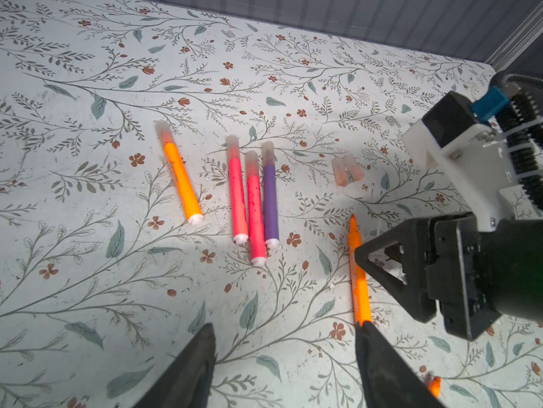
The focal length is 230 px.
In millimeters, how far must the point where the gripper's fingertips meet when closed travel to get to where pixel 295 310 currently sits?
139

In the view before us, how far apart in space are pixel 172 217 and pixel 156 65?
238 millimetres

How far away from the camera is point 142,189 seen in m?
0.255

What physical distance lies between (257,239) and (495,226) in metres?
0.188

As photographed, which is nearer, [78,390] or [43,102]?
[78,390]

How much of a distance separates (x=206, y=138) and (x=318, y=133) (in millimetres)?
163

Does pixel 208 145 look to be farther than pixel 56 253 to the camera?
Yes

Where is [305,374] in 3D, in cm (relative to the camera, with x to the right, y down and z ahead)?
(3.1, 14.1, 20.1)

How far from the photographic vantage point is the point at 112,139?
0.278m

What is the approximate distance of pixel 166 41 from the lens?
378mm

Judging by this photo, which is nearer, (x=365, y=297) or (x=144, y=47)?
(x=365, y=297)

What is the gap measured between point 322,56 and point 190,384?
511mm

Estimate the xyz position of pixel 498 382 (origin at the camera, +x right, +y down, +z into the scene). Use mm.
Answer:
(238, 174, 222)

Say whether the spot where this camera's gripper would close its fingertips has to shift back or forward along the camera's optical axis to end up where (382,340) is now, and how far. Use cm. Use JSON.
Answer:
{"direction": "back", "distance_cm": 1.8}

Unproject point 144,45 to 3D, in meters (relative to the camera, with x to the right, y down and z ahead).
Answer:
(-0.193, -0.226, 0.364)

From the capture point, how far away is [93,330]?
0.636 ft

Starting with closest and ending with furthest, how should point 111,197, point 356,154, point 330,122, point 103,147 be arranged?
point 111,197 < point 103,147 < point 356,154 < point 330,122

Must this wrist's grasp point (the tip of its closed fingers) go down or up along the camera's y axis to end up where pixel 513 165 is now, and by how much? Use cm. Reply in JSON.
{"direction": "up", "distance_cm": 7.4}

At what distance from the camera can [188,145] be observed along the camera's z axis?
0.293 m

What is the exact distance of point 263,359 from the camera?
0.661ft

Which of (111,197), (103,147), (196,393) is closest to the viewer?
(196,393)

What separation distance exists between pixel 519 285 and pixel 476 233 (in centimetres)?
3.3

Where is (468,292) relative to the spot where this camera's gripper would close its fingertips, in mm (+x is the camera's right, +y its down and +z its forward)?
(113, -2, 35)

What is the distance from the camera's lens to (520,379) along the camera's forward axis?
0.227 m

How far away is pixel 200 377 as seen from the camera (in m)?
0.079

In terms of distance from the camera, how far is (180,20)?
0.413 meters
